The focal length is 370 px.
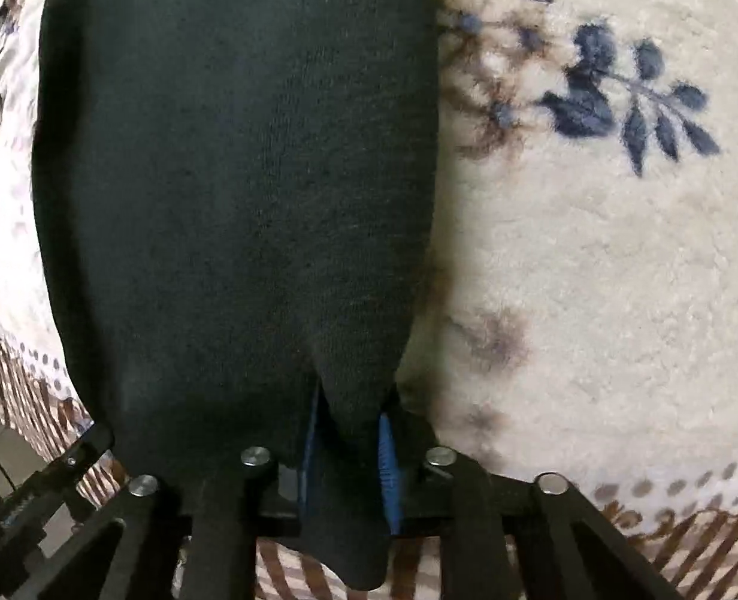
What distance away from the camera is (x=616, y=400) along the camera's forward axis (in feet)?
0.27

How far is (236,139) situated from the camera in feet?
0.26

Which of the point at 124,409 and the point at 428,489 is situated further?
the point at 124,409

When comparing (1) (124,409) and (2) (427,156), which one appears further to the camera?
(1) (124,409)

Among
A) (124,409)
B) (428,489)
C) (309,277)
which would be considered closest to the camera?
(428,489)

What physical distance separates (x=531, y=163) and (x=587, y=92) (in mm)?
23

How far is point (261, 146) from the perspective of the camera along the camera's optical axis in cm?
7.6

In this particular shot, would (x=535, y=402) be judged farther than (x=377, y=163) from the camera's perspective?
Yes

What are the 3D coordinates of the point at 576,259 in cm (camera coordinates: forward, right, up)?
(7.7, 4.9, 0.9)

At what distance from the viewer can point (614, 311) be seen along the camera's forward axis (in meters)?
0.08

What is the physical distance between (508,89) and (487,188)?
2.5cm

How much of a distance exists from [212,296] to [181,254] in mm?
16

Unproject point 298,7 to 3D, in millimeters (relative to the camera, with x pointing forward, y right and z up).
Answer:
(59, -14, 62)

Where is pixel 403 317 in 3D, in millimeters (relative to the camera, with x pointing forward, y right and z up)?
(81, 8, -4)

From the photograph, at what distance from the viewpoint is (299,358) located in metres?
0.10

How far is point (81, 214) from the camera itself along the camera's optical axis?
0.361 ft

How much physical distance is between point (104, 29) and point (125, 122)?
44 millimetres

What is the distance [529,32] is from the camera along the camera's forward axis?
6.3 cm

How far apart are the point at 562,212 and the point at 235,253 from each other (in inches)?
3.22

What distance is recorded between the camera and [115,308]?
0.396ft

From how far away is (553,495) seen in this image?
5.4cm

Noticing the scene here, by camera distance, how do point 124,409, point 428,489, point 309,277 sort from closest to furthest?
point 428,489
point 309,277
point 124,409

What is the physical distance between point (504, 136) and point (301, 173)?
0.153 ft
